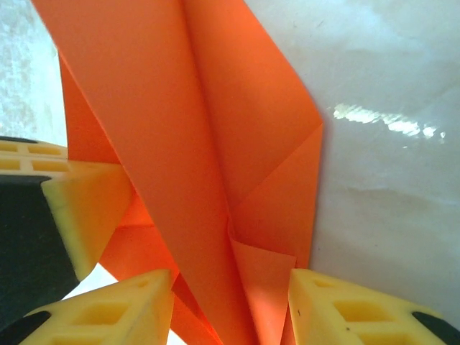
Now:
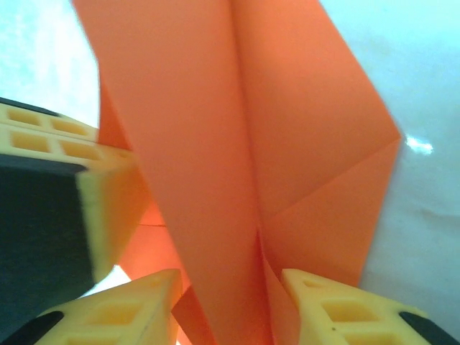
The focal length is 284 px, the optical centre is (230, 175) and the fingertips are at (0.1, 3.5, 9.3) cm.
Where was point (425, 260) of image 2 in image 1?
[358, 231]
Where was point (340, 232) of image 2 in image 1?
[288, 217]
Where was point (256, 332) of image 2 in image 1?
[235, 310]
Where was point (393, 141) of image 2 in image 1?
[317, 128]
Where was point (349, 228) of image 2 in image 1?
[295, 212]
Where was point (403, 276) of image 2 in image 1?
[343, 248]
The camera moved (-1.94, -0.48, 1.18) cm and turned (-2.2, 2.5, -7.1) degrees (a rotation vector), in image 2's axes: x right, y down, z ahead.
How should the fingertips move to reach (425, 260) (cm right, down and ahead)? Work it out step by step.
In image 1: (358, 231)
Lens distortion: small
Corrected for the turn = (358, 231) rotated by (2.2, -2.5, 7.1) degrees = (336, 233)
Parallax in x = 336 − 425 = -89 px
Pixels from centre = 336 − 230 = 106 px
Depth = (focal length × move right − pixels from centre × move ahead) ÷ parallax = (284 × (-1.94) − 106 × 1.18) ÷ (-89) = (-550.96 − 125.08) ÷ (-89) = -676.04 ÷ (-89) = 7.6 cm
Right of the camera = (x − centre x) × depth ÷ focal length = (425 − 230) × 7.6 ÷ 284 = 5.2 cm
Down from the camera = (y − centre y) × depth ÷ focal length = (260 − 175) × 7.6 ÷ 284 = 2.3 cm
From the fingertips = (right, down, depth) − fingertips = (5.2, 2.3, 7.6) − (0.1, 3.5, 9.3) = (5.1, -1.2, -1.7) cm
Between the fingers? no
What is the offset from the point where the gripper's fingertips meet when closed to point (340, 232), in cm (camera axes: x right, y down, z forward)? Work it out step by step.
In image 1: (288, 217)
Lens distortion: small
Corrected for the turn = (288, 217) rotated by (2.2, -2.5, 7.1) degrees = (270, 212)
Parallax in x = 270 − 340 = -70 px
Pixels from centre = 270 − 230 = 40 px
Depth = (focal length × move right − pixels from centre × move ahead) ÷ parallax = (284 × (-1.94) − 40 × 1.18) ÷ (-70) = (-550.96 − 47.2) ÷ (-70) = -598.16 ÷ (-70) = 8.5 cm
Right of the camera = (x − centre x) × depth ÷ focal length = (340 − 230) × 8.5 ÷ 284 = 3.3 cm
Down from the camera = (y − centre y) × depth ÷ focal length = (232 − 175) × 8.5 ÷ 284 = 1.7 cm
From the fingertips = (right, down, depth) − fingertips = (3.3, 1.7, 8.5) − (0.1, 3.5, 9.3) = (3.2, -1.8, -0.8) cm
Between the fingers? no
